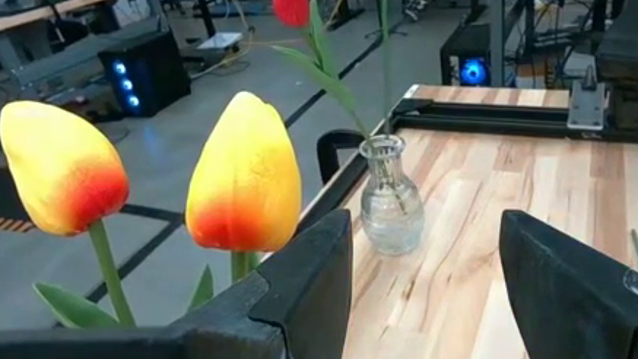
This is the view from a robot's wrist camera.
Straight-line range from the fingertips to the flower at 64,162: 11.4 centimetres.
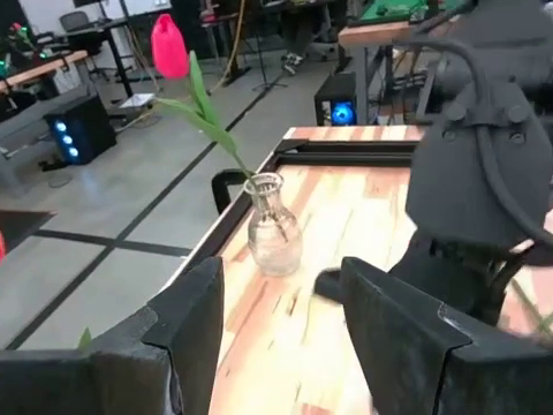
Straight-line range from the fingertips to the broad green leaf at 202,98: 28.4 centimetres.
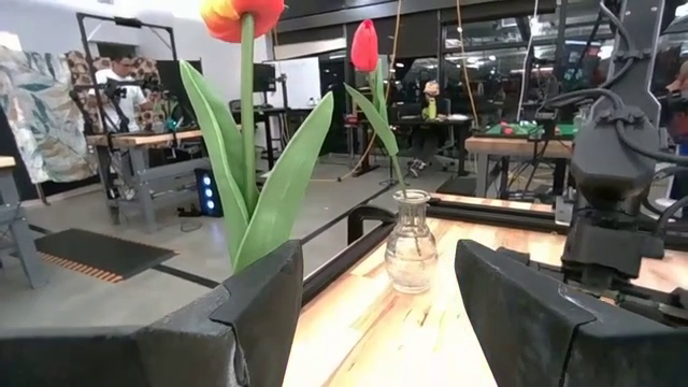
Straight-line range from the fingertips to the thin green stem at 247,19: 9.6 centimetres.
